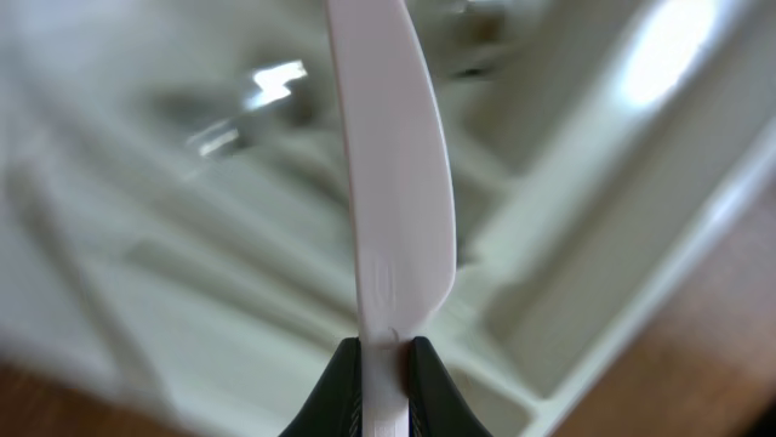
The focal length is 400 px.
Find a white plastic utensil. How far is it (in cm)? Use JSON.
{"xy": [397, 152], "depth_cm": 7.8}
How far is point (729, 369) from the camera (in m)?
0.320
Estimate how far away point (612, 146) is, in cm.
24.0
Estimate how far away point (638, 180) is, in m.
0.239
